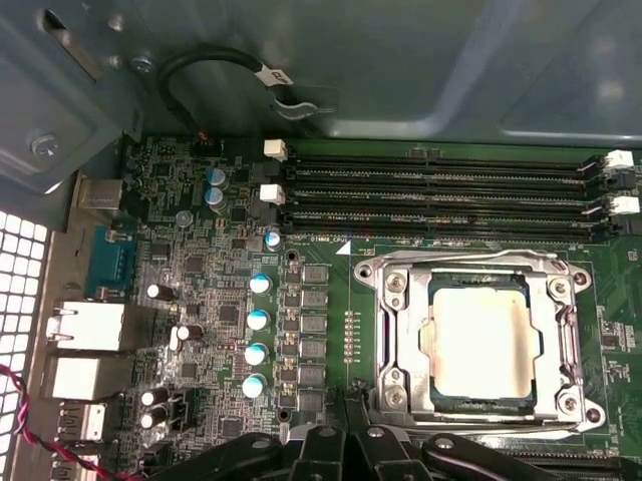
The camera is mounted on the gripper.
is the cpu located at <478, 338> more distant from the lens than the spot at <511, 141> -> Nope
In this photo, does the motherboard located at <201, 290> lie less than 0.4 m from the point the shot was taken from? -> Yep
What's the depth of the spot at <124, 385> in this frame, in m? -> Roughly 0.161 m
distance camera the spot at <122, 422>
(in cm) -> Roughly 16.2 cm
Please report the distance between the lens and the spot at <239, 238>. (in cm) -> Roughly 17.9 cm
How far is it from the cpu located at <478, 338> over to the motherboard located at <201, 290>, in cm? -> Roughly 11.9 cm
